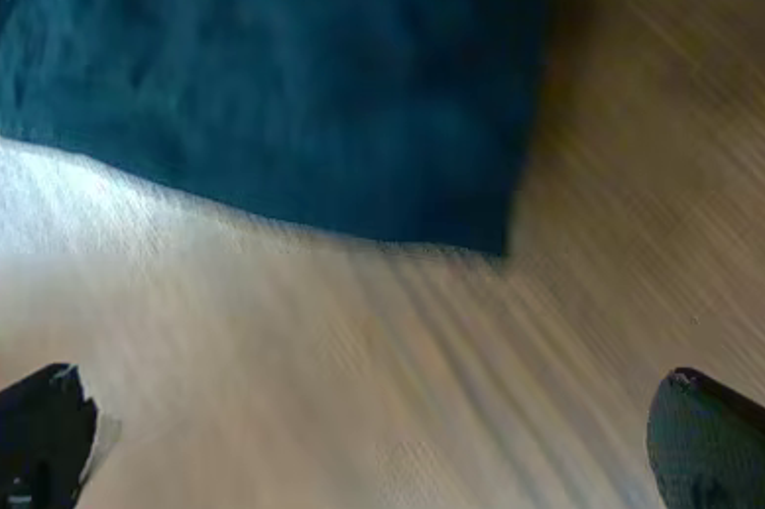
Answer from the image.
Using the gripper's own axes, the move from the fingertips to the navy garment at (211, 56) is 1.6 inches left, 1.1 inches up and 3.4 inches forward.
